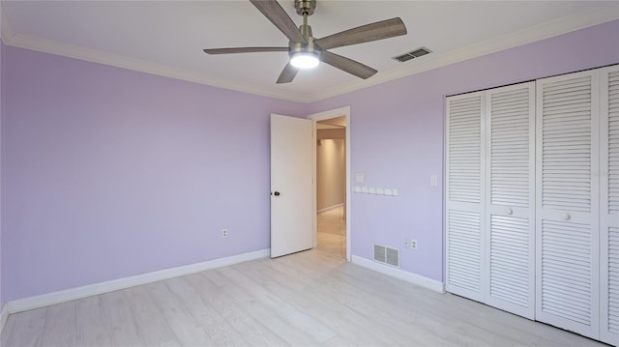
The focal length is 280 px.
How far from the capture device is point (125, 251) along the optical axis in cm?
302

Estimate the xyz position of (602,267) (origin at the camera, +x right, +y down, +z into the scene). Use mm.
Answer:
(2165, 694, 2076)

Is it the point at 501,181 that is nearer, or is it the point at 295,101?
the point at 501,181

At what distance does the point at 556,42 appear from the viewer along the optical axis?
2.24 metres

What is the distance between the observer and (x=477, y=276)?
2.71 m

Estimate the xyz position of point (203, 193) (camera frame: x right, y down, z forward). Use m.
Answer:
(-1.35, 0.26, 3.57)

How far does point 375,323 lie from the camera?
2361mm

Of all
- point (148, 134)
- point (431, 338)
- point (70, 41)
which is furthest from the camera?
point (148, 134)

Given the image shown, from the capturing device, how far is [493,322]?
2359mm

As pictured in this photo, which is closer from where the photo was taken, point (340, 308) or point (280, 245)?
point (340, 308)

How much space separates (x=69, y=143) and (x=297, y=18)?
2.48 metres

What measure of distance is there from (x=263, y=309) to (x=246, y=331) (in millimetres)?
333

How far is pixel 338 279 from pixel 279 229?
4.00 feet

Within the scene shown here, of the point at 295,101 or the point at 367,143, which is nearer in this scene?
the point at 367,143

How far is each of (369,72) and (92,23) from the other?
2245mm

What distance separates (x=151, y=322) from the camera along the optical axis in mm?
2381

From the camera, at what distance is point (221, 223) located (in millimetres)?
3729

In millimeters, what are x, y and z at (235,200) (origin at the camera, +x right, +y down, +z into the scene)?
(-1017, 372, 3855)

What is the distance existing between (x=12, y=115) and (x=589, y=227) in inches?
191

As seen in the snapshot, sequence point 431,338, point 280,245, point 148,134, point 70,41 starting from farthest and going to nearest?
point 280,245 → point 148,134 → point 70,41 → point 431,338

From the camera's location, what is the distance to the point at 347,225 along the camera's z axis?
3.93m

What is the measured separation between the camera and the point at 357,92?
3775 millimetres

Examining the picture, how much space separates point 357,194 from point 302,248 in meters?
1.28
